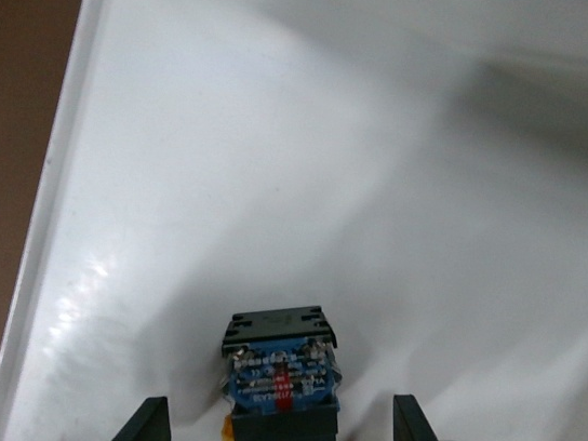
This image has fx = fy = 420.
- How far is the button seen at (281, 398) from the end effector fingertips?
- 25 millimeters
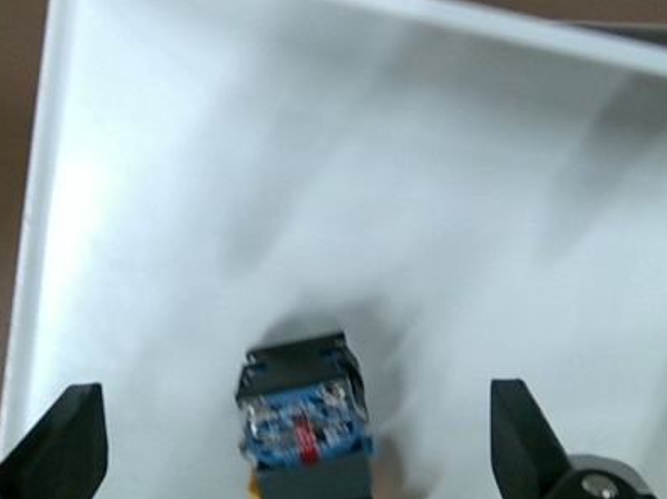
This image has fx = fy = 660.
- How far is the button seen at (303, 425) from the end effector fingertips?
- 47 millimeters
